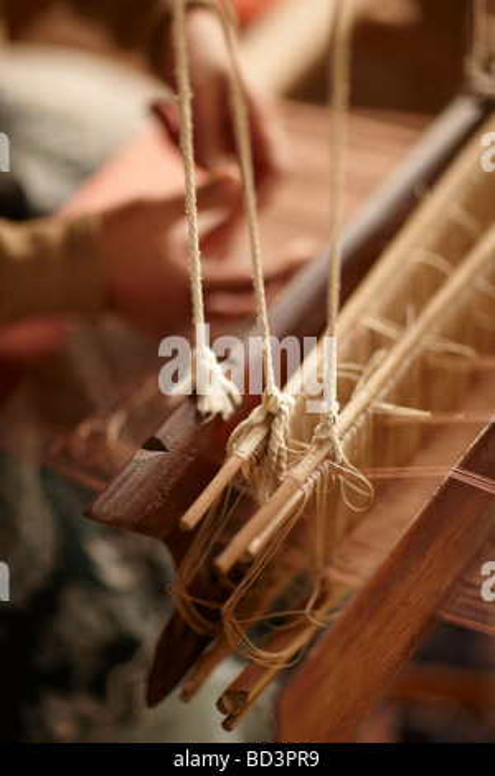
Q: Camera distance of the rope tassel at (x=276, y=441)?
A: 83.2cm
Q: Can you tell whether the rope tassel at (x=276, y=441) is broader than 8.9cm? True or false?
A: false
Q: Range to the pointed wooden stick at (x=223, y=479)?
A: 79.7cm
Q: What is the longest dimension of the rope tassel at (x=276, y=441)?
A: 7.8cm
